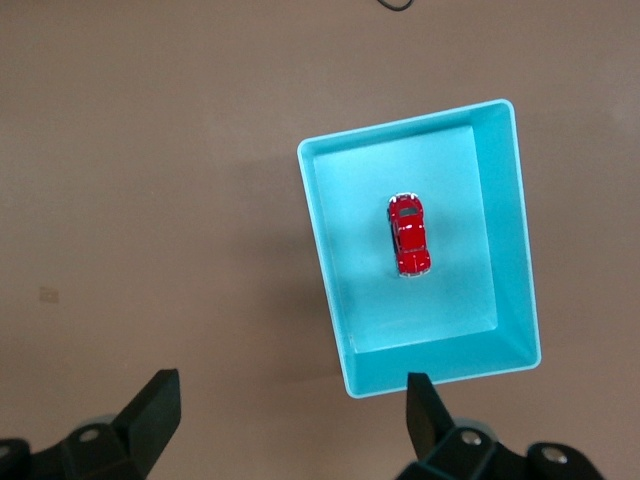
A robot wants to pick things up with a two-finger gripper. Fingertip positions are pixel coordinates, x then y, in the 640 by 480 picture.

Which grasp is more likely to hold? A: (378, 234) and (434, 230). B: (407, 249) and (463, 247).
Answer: A

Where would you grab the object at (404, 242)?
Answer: [[385, 238], [428, 231]]

